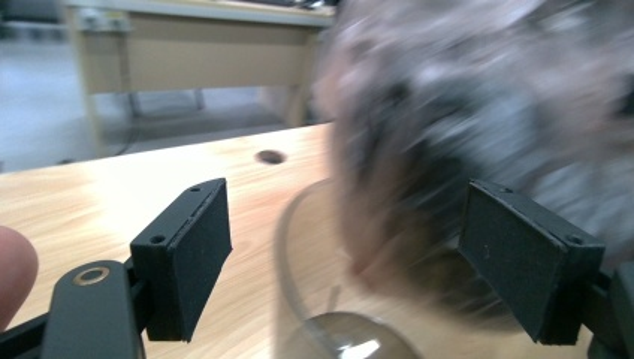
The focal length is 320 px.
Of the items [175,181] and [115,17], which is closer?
[175,181]

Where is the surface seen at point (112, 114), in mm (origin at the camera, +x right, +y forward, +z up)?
(-1229, 1951, 390)

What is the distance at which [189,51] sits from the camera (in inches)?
60.13

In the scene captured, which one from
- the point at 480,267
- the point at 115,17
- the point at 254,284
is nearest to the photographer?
the point at 480,267

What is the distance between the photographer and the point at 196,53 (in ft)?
5.088

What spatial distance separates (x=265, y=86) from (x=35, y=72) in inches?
68.05

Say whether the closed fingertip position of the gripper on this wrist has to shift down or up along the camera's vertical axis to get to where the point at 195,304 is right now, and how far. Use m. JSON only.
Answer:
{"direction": "down", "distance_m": 0.022}

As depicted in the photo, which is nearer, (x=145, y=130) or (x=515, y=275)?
(x=515, y=275)

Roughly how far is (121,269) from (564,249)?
3.28 inches

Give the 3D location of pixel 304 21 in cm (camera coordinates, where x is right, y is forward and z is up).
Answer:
(-6.0, 172.8, 84.1)

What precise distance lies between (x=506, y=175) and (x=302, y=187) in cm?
37.8

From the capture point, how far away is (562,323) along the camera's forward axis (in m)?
0.064

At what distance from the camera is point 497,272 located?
0.080 metres

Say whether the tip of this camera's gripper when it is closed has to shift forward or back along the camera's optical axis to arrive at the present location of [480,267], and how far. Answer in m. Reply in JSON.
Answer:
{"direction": "back", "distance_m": 0.026}

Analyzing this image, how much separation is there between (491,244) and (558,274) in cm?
2.1

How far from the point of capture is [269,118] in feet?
7.623

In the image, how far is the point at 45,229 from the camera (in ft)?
1.135

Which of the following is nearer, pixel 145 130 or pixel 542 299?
pixel 542 299

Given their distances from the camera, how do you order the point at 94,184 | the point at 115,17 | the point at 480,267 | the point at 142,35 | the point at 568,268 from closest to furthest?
the point at 568,268
the point at 480,267
the point at 94,184
the point at 115,17
the point at 142,35

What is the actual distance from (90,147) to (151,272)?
190.6 cm

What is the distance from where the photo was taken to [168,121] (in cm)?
199.8

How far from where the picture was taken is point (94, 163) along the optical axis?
0.459 m

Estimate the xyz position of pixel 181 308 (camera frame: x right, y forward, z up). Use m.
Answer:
(-0.027, 0.066, -0.027)

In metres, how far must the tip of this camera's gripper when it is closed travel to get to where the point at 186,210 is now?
0.055

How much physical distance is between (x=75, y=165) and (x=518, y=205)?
1.751ft

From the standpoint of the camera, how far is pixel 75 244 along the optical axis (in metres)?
0.337

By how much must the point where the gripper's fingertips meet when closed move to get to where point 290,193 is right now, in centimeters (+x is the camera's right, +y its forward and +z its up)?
(-4.7, 36.5, -1.5)
